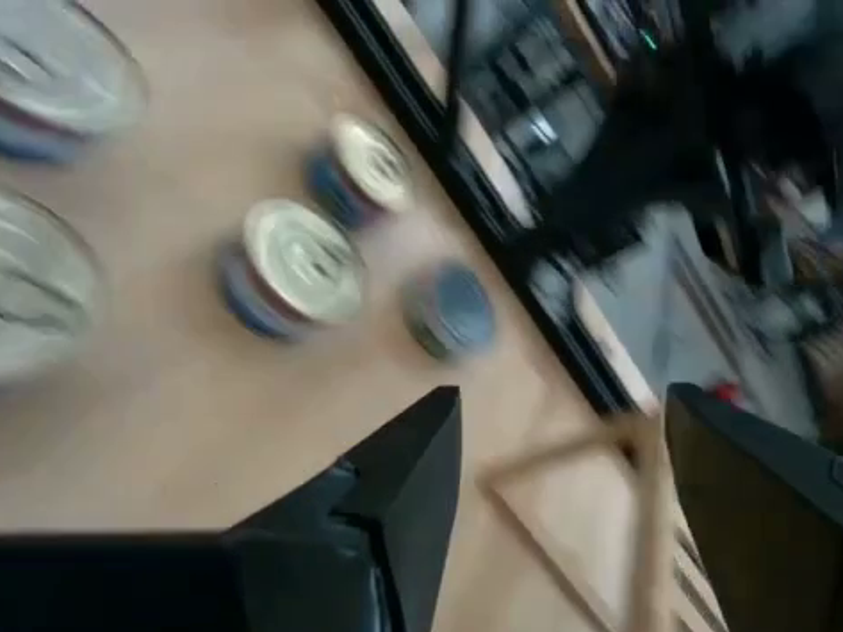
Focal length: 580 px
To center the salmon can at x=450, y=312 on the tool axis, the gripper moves 50 mm left and 109 mm down.
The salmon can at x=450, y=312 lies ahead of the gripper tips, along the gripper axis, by 360 mm.
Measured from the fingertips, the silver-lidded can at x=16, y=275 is 243 mm away.
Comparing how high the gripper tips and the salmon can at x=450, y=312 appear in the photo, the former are lower.
